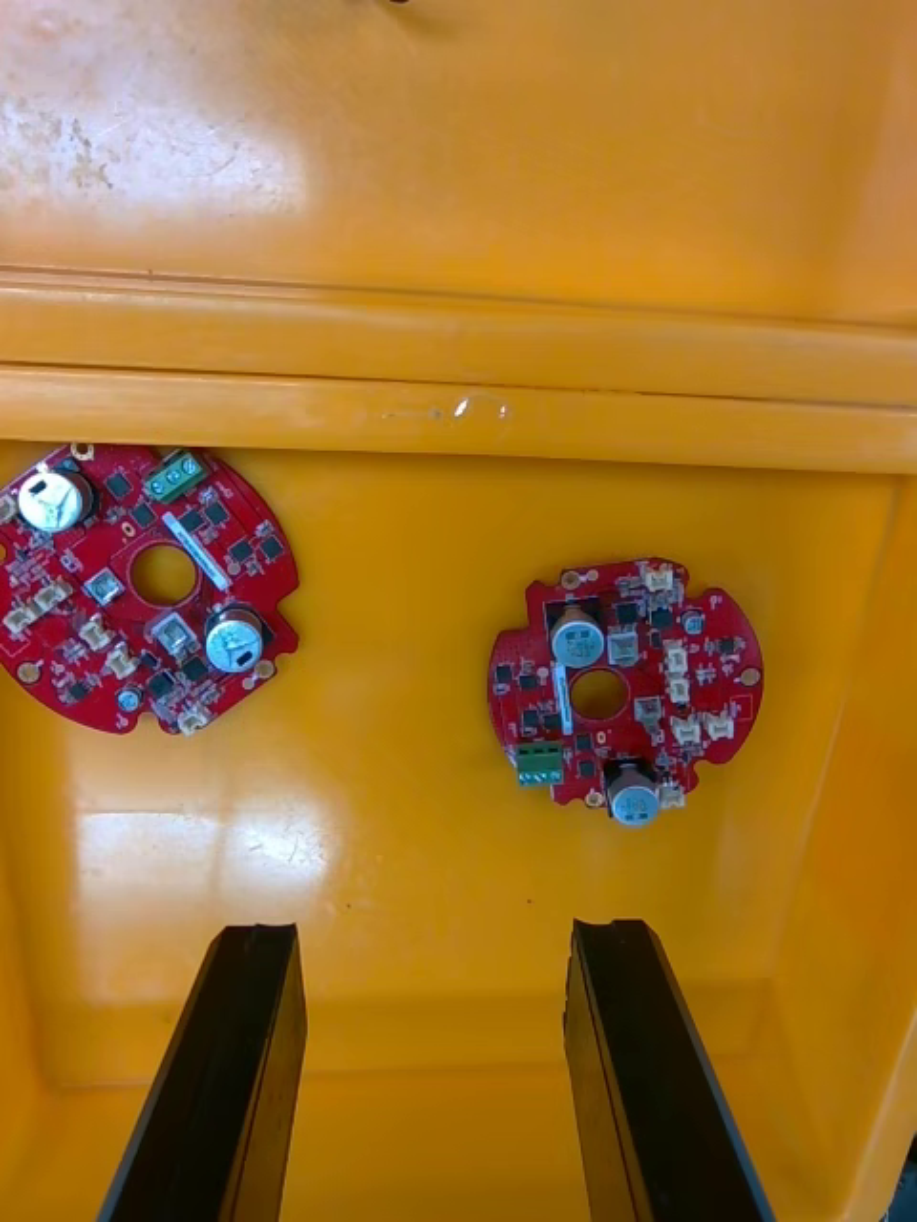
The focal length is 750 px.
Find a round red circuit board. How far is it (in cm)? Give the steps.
Pixel: (682, 680)
Edge pixels: (490, 683), (761, 683)
Apparent span = 761 - 490 = 271 px
Actual span ~ 9.0 cm
Distance from the camera = focal length * actual span / apparent span = 750 * 9.0 / 271 = 24.9 cm
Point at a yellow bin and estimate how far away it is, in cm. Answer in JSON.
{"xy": [449, 312], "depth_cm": 15.6}
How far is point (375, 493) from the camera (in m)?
0.23
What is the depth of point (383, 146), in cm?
20.0
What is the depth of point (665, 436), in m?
0.17
